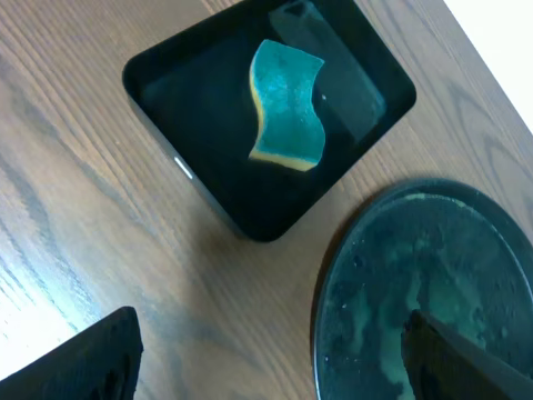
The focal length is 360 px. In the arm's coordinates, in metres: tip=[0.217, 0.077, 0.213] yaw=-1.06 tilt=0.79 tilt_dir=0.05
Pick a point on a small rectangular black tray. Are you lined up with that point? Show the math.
Small rectangular black tray: pixel (187, 111)
Going straight down, the gripper lands at: (159, 298)
Gap right in the picture ≈ 0.010 m
Gap up in the picture ≈ 0.165 m
Picture right, in the arm's axes = (cos(yaw), sin(yaw)) = (cos(-1.06), sin(-1.06)) = (0.489, -0.872)
Picture up, in the arm's axes = (-sin(yaw), cos(yaw)) = (0.872, 0.489)
Move = gap right * picture right + gap up * picture up = 0.010 * (0.489, -0.872) + 0.165 * (0.872, 0.489) = (0.149, 0.072) m
New position = tip + move = (0.217, 0.077) + (0.149, 0.072) = (0.366, 0.149) m
Length of the move = sqrt(0.149^2 + 0.072^2) = 0.165 m
Lined up (within 0.02 m)? 0.165 >= 0.02, so no
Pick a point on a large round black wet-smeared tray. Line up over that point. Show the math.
Large round black wet-smeared tray: pixel (448, 277)
Going straight down, the gripper lands at: (159, 298)
Gap right in the picture ≈ 0.317 m
Gap up in the picture ≈ 0.023 m
Picture right, in the arm's axes = (cos(yaw), sin(yaw)) = (cos(-1.06), sin(-1.06)) = (0.489, -0.872)
Picture up, in the arm's axes = (-sin(yaw), cos(yaw)) = (0.872, 0.489)
Move = gap right * picture right + gap up * picture up = 0.317 * (0.489, -0.872) + 0.023 * (0.872, 0.489) = (0.175, -0.265) m
New position = tip + move = (0.217, 0.077) + (0.175, -0.265) = (0.392, -0.188) m
Length of the move = sqrt(0.175^2 + (-0.265)^2) = 0.318 m
Already lined up (within 0.02 m)? 0.318 >= 0.02, so no
